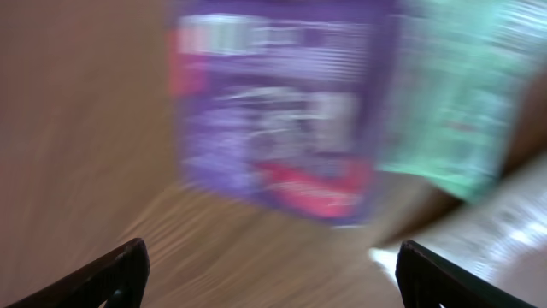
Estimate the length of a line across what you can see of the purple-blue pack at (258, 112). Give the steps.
Physical span ≈ 15.7 cm
Edge pixels: (178, 112), (383, 112)
Apparent span = 383 − 178 = 205 px
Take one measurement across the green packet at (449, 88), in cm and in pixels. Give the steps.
Physical span ≈ 7.5 cm
Edge pixels: (396, 78), (519, 102)
Apparent span = √((519 − 396)² + (102 − 78)²) = 125 px
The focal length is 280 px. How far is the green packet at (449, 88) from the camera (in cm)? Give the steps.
Distance = focal length × physical span / apparent span = 280 × 7.5 / 125 = 16.8 cm
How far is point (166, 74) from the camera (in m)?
0.22
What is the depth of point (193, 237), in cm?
27.4
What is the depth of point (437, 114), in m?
0.18
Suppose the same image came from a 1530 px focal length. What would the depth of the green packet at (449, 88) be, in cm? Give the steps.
Distance = focal length × physical span / apparent span = 1530 × 7.5 / 125 = 91.8 cm
